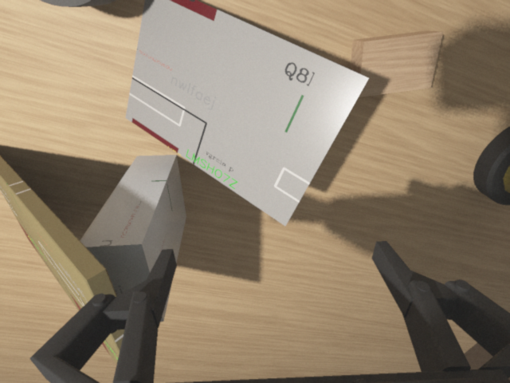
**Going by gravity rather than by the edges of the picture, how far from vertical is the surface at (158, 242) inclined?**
0°.

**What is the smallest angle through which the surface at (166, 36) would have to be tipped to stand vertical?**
55°.

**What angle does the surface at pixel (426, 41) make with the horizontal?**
0°.

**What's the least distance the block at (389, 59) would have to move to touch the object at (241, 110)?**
26 mm.

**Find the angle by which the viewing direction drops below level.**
58°.

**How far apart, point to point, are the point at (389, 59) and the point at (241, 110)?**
117 mm.

